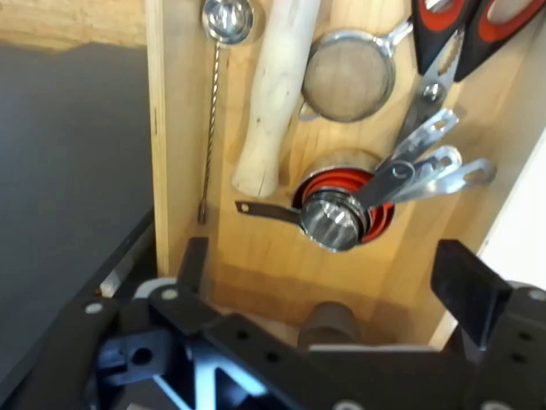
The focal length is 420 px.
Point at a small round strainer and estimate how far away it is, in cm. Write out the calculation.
Position in the image: (348, 77)
Opposite edges: (353, 121), (358, 31)
Size in pixels = √((358 − 353)² + (121 − 31)²) = 90 px
Actual size ≈ 7.2 cm
Depth = focal length × actual size ÷ size in pixels = 420 × 7.2 ÷ 90 = 33.6 cm
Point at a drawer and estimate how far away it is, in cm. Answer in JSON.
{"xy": [157, 143], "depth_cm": 33.0}
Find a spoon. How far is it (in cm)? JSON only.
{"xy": [214, 96], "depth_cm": 39.0}
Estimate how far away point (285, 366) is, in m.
0.081
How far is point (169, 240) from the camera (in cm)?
40.2
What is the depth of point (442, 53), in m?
0.321
